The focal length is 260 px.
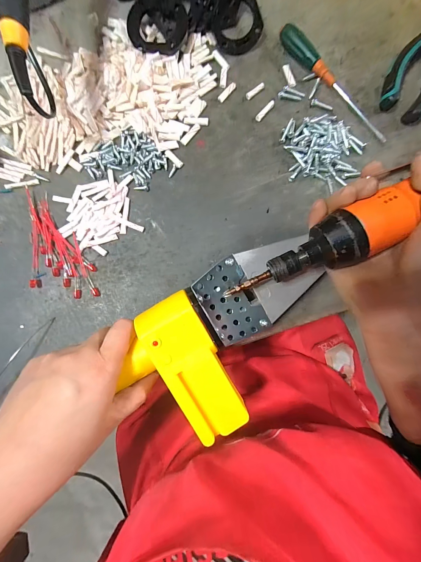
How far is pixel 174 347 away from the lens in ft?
0.64

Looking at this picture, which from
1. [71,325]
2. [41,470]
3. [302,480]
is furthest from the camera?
[71,325]

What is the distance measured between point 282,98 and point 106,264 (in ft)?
0.79

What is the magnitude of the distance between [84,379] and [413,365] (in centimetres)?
21.8

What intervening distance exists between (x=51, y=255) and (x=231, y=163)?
197 millimetres

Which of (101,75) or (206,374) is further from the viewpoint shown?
(101,75)

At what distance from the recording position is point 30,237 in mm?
246

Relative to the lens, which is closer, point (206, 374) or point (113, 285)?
point (206, 374)

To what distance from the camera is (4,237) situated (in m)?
0.25

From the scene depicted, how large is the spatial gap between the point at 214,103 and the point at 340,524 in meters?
0.35

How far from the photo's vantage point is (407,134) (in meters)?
0.26

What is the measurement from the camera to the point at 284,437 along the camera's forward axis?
0.21m

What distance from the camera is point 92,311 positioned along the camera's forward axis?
0.25 metres

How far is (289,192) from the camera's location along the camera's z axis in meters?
0.26

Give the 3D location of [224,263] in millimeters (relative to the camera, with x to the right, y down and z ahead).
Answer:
(12, -15, 215)

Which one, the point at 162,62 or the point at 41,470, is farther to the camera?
the point at 162,62

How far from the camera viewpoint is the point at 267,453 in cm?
20.1

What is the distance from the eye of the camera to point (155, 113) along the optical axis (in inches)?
9.72

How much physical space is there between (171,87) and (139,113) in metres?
0.04

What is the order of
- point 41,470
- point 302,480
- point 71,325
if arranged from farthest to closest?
point 71,325
point 302,480
point 41,470

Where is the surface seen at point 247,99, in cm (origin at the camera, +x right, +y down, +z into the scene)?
(3.7, -18.4, 26.0)

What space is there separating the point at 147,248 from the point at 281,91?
208 millimetres

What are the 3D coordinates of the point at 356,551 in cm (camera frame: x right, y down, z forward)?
(7.9, 14.6, 13.9)
